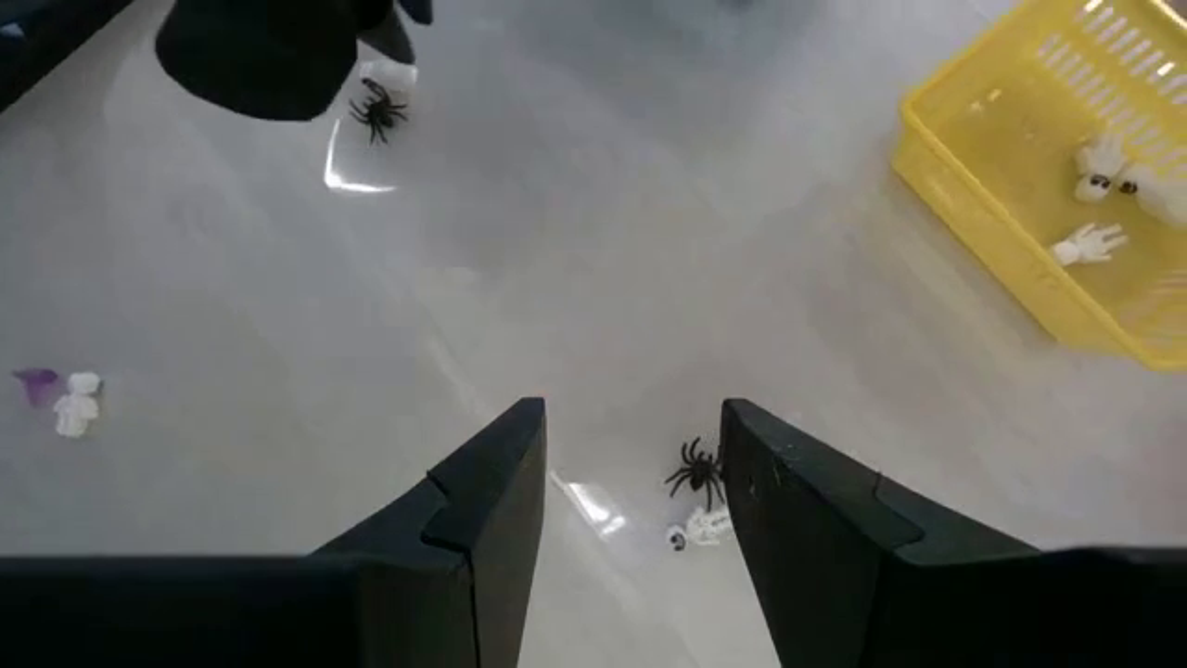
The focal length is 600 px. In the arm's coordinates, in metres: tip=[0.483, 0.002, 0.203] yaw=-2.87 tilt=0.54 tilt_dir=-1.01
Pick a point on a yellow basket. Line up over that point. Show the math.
Yellow basket: at (1072, 73)
Spot straight below the gripper: (676, 428)
Gap right in the picture ≈ 0.196 m
Gap up in the picture ≈ 0.171 m
Picture right, in the arm's axes = (cos(yaw), sin(yaw)) = (cos(-2.87), sin(-2.87)) = (-0.963, -0.268)
Picture up, in the arm's axes = (-sin(yaw), cos(yaw)) = (0.268, -0.963)
Move = gap right × picture right + gap up × picture up = 0.196 × (-0.963, -0.268) + 0.171 × (0.268, -0.963) = (-0.143, -0.217) m
Target = tip + move = (0.483, 0.002) + (-0.143, -0.217) = (0.340, -0.215) m
Length of the move = √((-0.143)² + (-0.217)²) = 0.260 m
Lined up already (within 0.02 m)? 0.260 ≥ 0.02, so no
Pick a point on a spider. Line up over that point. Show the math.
Spider: at (381, 110)
Spot straight below the gripper: (676, 428)
Gap right in the picture ≈ -0.162 m
Gap up in the picture ≈ 0.177 m
Picture right, in the arm's axes = (cos(yaw), sin(yaw)) = (cos(-2.87), sin(-2.87)) = (-0.963, -0.268)
Picture up, in the arm's axes = (-sin(yaw), cos(yaw)) = (0.268, -0.963)
Move = gap right × picture right + gap up × picture up = -0.162 × (-0.963, -0.268) + 0.177 × (0.268, -0.963) = (0.203, -0.127) m
Target = tip + move = (0.483, 0.002) + (0.203, -0.127) = (0.686, -0.125) m
Length of the move = √(0.203² + (-0.127)²) = 0.239 m
Lined up already (within 0.02 m)? 0.239 ≥ 0.02, so no
